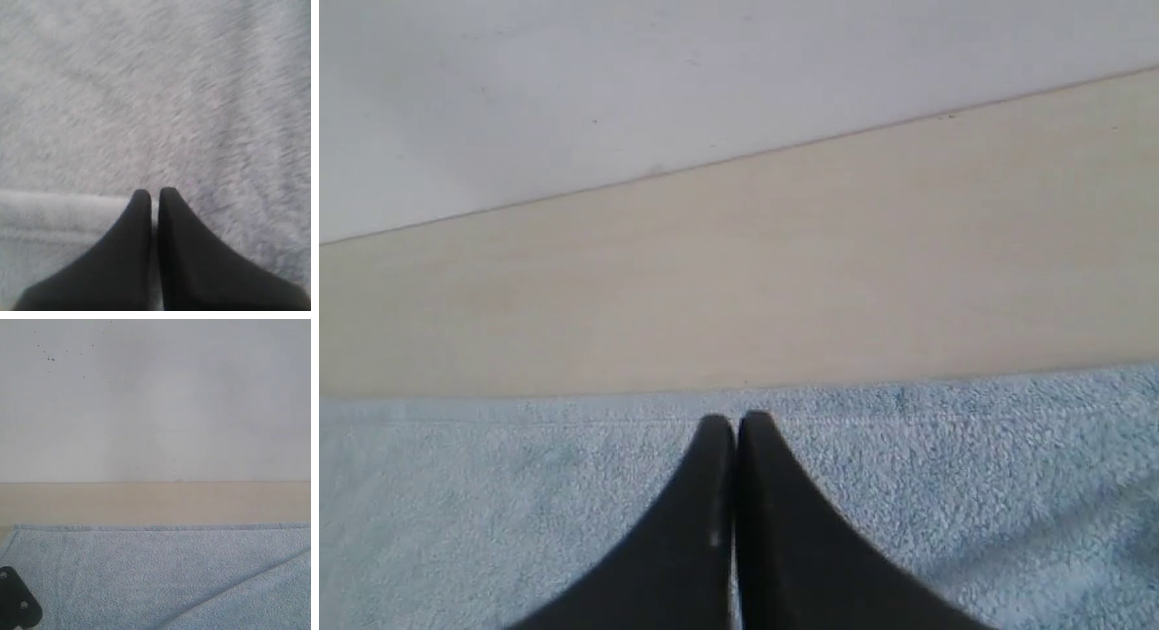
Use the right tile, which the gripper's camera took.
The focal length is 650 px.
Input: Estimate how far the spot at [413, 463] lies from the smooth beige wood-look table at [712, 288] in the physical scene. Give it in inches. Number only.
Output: 10.0
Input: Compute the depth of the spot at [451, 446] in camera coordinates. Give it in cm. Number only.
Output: 45.8
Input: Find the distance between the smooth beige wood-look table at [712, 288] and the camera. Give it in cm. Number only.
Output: 42.1
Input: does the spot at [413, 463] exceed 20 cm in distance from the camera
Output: Yes.
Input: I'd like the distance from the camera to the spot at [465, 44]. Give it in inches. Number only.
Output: 15.5
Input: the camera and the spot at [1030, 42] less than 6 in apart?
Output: No.
